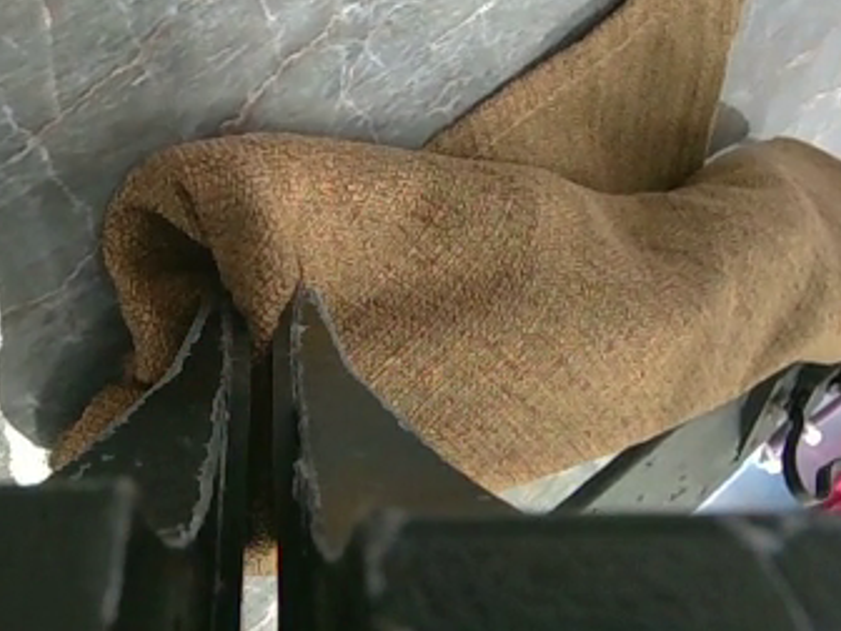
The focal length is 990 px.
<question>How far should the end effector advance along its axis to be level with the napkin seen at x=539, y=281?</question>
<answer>1.5 cm</answer>
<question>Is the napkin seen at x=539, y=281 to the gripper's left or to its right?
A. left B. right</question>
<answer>B. right</answer>
